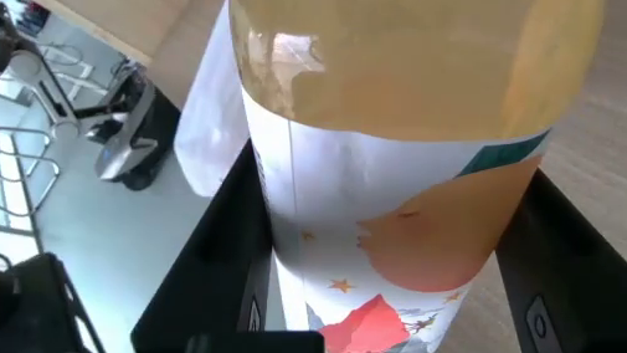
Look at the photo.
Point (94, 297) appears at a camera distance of 84.9 inches.
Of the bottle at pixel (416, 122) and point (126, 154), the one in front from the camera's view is the bottle at pixel (416, 122).
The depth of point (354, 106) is 2.4 inches.
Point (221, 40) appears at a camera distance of 19.5 inches.
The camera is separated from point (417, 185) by 2.7 inches.
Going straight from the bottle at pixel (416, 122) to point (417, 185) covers 0.5 inches.
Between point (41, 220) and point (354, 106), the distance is 135.2 inches.
